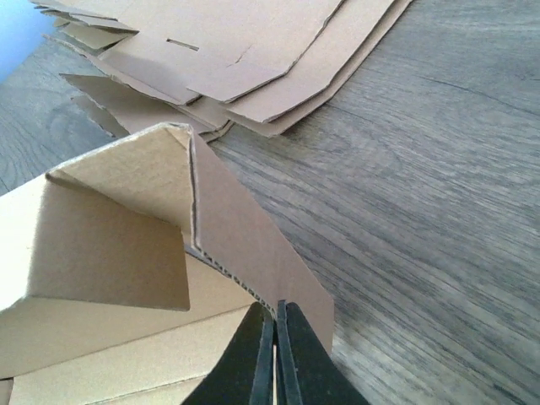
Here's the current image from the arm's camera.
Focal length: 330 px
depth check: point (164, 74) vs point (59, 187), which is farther Point (164, 74) lies farther out.
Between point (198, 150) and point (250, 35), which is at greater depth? Point (250, 35) sits farther back.
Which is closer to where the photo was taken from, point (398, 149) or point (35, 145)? Closer: point (398, 149)
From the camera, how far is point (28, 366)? Point (28, 366) sits about 19.6 cm away.
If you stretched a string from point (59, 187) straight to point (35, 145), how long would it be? Around 37.2 cm.
